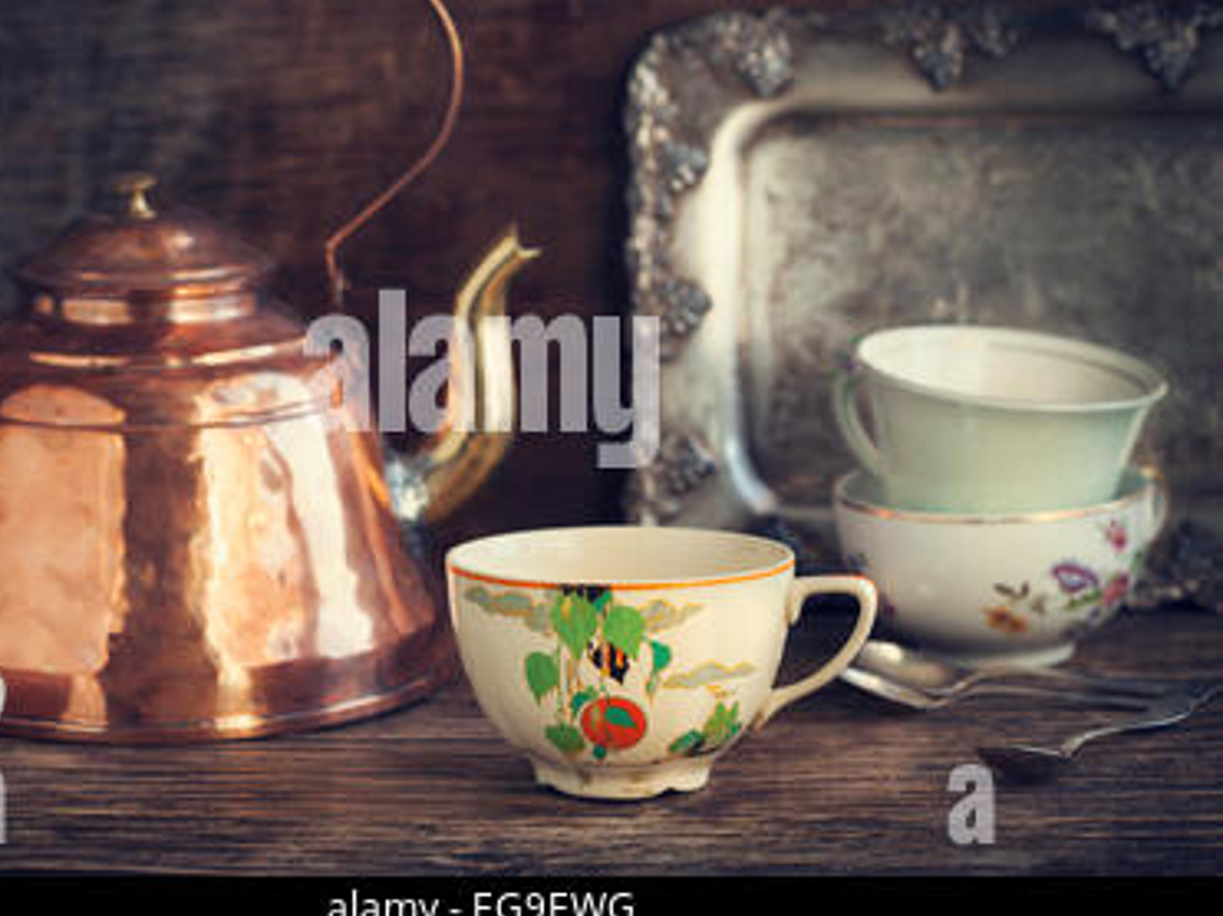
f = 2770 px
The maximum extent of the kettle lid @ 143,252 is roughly 82 mm.
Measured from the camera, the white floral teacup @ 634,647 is 803 mm away.
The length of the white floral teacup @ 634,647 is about 118 mm.
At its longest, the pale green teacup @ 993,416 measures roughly 104 mm.
